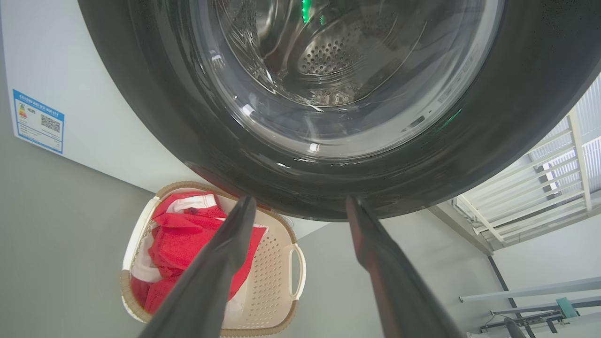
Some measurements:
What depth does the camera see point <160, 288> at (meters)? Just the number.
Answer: 0.366
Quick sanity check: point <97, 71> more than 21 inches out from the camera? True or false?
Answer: False.
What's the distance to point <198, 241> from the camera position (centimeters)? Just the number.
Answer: 38.8
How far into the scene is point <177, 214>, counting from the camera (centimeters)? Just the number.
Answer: 39.9
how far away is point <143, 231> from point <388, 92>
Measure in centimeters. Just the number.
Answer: 44.9
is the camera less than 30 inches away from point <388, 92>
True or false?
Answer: True.
